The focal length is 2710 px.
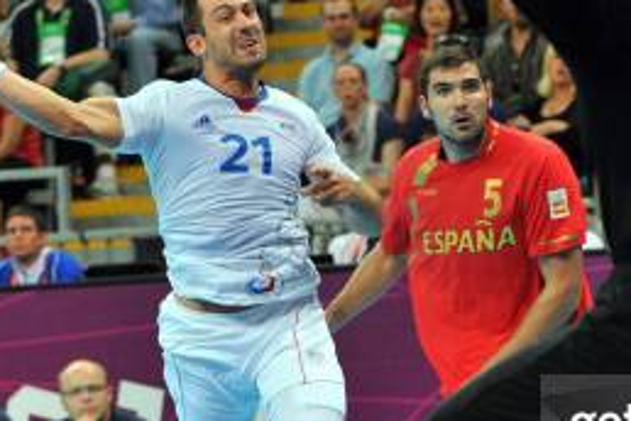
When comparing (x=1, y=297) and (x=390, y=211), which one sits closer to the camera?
(x=390, y=211)

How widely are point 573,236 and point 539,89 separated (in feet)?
23.1

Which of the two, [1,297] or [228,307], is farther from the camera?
[1,297]

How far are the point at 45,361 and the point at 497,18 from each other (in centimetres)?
440

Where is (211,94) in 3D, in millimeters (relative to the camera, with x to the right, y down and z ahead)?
(-432, -483, 11303)

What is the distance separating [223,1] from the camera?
11186mm

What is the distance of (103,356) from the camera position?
1622cm

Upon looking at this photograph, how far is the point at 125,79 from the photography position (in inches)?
787

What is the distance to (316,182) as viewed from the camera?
11248 mm

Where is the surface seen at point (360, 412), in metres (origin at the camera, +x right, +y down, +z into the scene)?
(0.26, 1.17, 15.65)

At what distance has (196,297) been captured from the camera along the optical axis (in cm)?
1132

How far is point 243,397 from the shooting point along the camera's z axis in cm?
1124

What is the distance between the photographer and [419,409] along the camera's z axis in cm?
1549

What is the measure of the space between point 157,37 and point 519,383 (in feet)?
44.3

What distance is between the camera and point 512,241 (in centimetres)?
1043

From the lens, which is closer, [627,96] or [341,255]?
[627,96]

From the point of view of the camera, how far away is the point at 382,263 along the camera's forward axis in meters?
10.9

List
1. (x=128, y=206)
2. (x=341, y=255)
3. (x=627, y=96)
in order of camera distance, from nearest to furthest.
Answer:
(x=627, y=96), (x=341, y=255), (x=128, y=206)

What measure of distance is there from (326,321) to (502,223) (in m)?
0.99

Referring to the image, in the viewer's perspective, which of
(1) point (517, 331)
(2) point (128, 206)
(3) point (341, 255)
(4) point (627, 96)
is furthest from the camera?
(2) point (128, 206)

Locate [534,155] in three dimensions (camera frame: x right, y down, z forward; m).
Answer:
(0.85, -0.21, 10.50)

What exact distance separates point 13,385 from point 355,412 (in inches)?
88.2

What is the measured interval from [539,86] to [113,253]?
3743 mm
